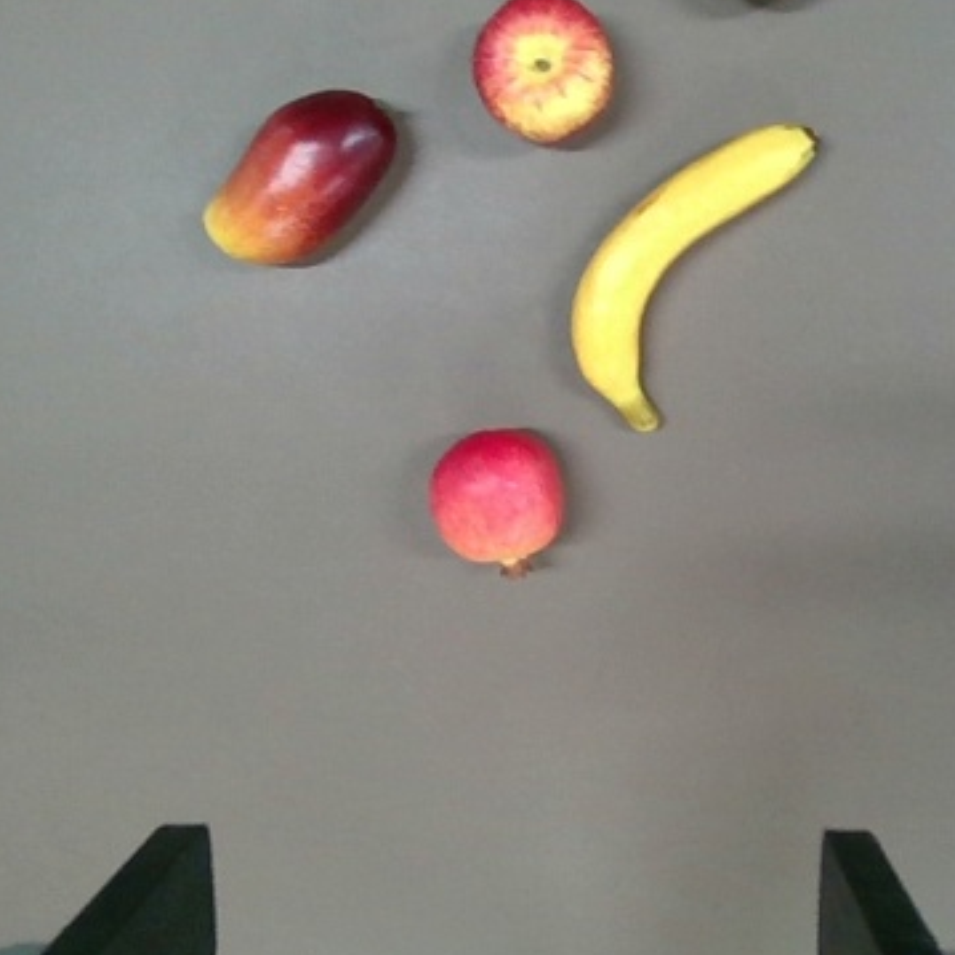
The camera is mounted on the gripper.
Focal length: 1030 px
tool tip to the pomegranate at [498, 498]: 41.6 centimetres
